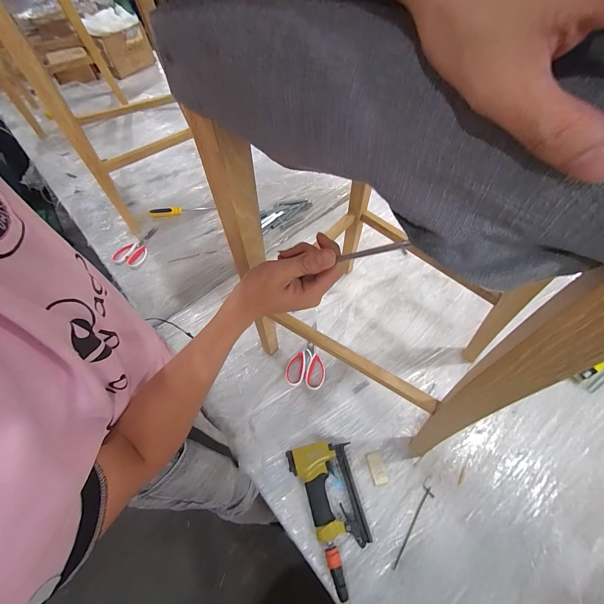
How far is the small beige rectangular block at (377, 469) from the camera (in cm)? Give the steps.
Edge pixels: (372, 452), (382, 485)
Actual size ≈ 7.6 cm
Apparent size = √((382 − 372)² + (485 − 452)²) = 34 px
Focal length ≈ 290 px
Depth = focal length × actual size ÷ apparent size = 290 × 7.6 ÷ 34 = 64.8 cm
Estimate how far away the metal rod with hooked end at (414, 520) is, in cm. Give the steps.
Edge pixels: (427, 484), (395, 570)
Actual size ≈ 19.0 cm
Apparent size = √((427 − 395)² + (570 − 484)²) = 92 px
Depth = focal length × actual size ÷ apparent size = 290 × 19.0 ÷ 92 = 59.9 cm
